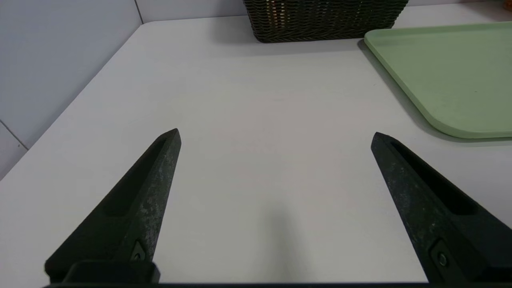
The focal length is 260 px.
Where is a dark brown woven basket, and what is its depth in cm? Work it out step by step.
Pixel: (287, 20)
Opposite edges: (251, 21), (394, 21)
Size in pixels = 394 - 251 = 143 px
Physical size ~ 23.6 cm
Distance from the camera = focal length * physical size / size in pixels = 260 * 23.6 / 143 = 42.9 cm
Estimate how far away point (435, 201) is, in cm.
8.0
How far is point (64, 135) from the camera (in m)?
0.291
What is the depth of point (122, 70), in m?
0.404
